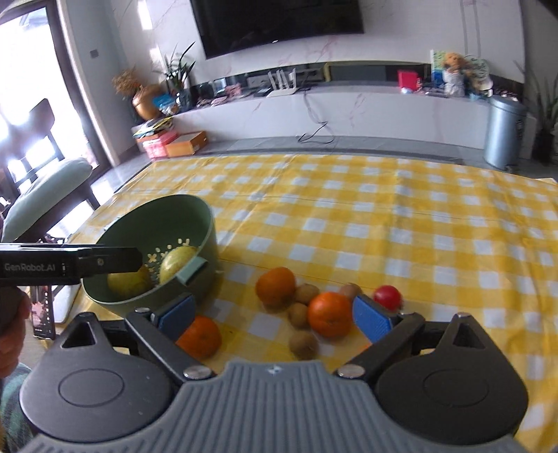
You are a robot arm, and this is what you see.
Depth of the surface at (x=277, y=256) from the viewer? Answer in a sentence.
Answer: The camera sees the surface at (x=277, y=256) at a depth of 13.4 in.
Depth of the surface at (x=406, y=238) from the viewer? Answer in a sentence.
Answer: The camera sees the surface at (x=406, y=238) at a depth of 12.4 in.
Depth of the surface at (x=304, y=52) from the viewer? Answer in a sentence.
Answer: The camera sees the surface at (x=304, y=52) at a depth of 58.8 in.
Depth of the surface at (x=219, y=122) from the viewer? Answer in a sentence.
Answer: The camera sees the surface at (x=219, y=122) at a depth of 73.0 in.
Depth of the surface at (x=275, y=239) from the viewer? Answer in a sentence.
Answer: The camera sees the surface at (x=275, y=239) at a depth of 14.4 in.
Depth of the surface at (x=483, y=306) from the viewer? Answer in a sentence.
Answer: The camera sees the surface at (x=483, y=306) at a depth of 8.3 in.
